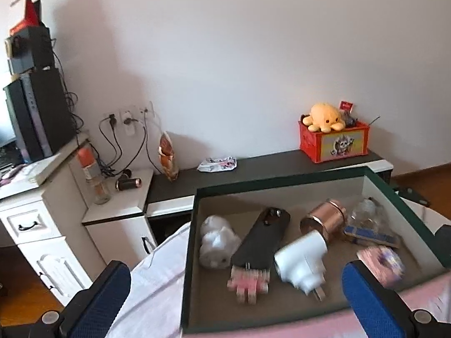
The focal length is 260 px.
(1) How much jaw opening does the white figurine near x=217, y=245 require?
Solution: 46 millimetres.
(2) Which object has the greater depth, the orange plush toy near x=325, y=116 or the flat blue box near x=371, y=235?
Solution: The orange plush toy.
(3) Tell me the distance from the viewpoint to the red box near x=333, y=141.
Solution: 1158 millimetres.
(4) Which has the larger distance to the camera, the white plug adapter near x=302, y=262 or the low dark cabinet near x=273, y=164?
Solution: The low dark cabinet.
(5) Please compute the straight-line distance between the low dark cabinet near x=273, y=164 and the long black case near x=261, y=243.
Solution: 987 millimetres.
